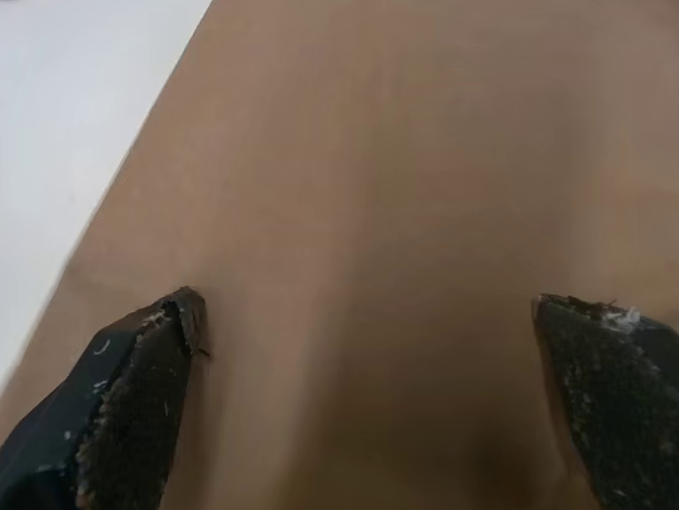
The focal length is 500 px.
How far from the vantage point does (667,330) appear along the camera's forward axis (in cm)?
7.3

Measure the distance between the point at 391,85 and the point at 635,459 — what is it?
0.293 ft

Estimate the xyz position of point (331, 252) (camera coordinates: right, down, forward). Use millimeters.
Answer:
(-2, 0, 105)

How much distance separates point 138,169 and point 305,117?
42mm

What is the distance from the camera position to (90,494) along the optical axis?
5.9 centimetres

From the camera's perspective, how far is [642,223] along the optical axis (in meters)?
0.107

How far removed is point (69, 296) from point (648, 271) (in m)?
0.126

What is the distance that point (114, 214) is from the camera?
0.114 m

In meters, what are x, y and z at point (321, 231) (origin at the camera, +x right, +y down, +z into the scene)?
(-0.004, -0.005, 0.107)

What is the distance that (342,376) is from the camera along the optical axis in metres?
0.098

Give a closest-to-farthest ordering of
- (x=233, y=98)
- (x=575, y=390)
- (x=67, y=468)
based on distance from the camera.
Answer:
(x=67, y=468)
(x=575, y=390)
(x=233, y=98)

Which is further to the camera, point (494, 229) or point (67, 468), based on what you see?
point (494, 229)

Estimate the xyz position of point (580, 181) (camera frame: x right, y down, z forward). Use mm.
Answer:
(53, -16, 110)

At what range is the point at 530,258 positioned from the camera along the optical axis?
0.104 meters

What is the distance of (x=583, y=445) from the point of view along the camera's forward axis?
0.271 ft

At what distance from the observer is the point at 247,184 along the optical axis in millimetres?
111

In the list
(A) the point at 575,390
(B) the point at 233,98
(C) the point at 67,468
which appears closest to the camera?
(C) the point at 67,468

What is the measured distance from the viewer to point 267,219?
0.355ft

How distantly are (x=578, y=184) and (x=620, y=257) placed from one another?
0.71 inches

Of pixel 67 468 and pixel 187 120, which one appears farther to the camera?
pixel 187 120

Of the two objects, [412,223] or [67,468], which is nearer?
[67,468]

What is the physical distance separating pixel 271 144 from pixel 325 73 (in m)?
0.022
